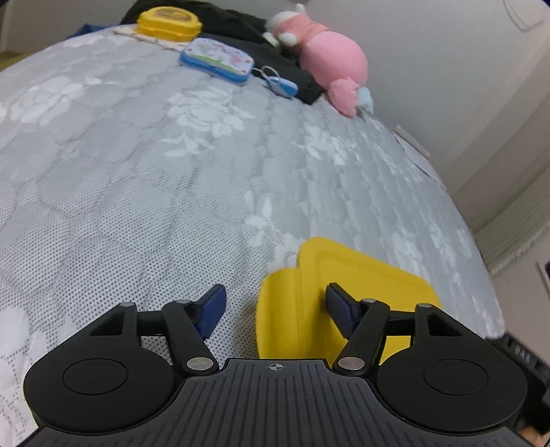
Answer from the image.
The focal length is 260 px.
the mattress near [171, 192] / the point at [97, 121] distance	5.4 in
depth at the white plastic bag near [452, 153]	white plastic bag not visible
farther-by the point at [419, 91] vs the pink plush near [327, 62]	10.5 in
the yellow case near [168, 22] depth estimate	16.0 in
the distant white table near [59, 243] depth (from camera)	not visible
far object the point at [260, 235] vs the point at [358, 129]	the point at [358, 129]
the point at [231, 176] range from camera	11.2 in
